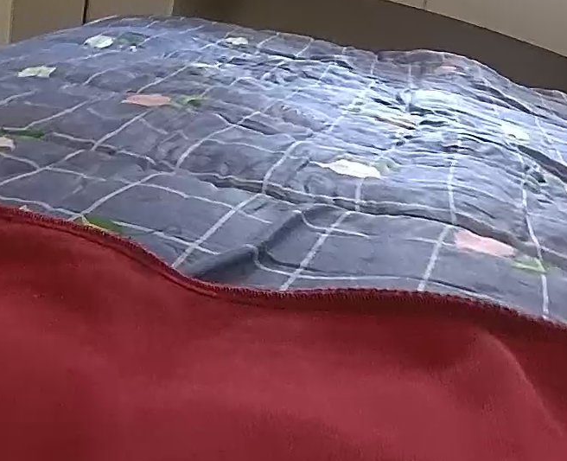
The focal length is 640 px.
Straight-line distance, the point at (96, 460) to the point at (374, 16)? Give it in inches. Approx. 74 inches
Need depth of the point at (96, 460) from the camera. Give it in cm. Approx. 16 centimeters
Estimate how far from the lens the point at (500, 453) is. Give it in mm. Approx. 194 millimeters
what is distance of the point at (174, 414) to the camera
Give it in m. Approx. 0.18 meters
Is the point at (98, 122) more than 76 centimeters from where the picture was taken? No
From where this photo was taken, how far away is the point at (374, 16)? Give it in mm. Approx. 1861 millimeters
